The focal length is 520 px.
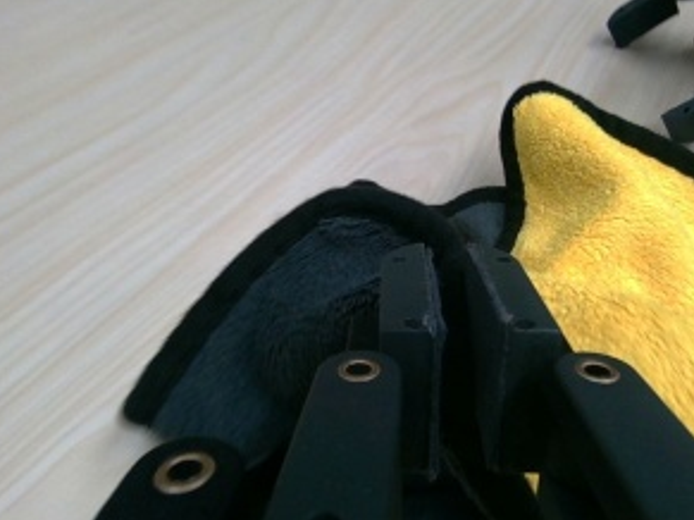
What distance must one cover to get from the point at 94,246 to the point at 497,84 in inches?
8.71

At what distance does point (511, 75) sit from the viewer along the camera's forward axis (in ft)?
0.97

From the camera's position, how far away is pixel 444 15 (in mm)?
331

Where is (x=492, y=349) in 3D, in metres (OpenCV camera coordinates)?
(0.023, 0.014, 0.080)

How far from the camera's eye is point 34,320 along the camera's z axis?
0.19m

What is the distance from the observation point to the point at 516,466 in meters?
0.08

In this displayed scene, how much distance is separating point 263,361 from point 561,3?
33.5 cm

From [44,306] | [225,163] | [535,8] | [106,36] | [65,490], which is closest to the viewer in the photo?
[65,490]

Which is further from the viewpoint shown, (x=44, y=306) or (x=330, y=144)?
(x=330, y=144)

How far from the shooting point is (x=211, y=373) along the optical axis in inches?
6.64

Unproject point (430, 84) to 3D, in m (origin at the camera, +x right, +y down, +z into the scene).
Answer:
(0.047, -0.098, 0.284)

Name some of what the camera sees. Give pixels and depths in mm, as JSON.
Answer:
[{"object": "cloth", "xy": [633, 242], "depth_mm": 166}]

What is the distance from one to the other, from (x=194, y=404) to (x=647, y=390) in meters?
0.14

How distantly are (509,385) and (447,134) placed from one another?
0.20 m

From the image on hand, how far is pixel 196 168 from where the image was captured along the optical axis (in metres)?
0.24

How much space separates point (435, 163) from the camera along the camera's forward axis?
247 mm

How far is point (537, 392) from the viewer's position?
2.95 inches

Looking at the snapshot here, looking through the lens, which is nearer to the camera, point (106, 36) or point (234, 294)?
point (234, 294)
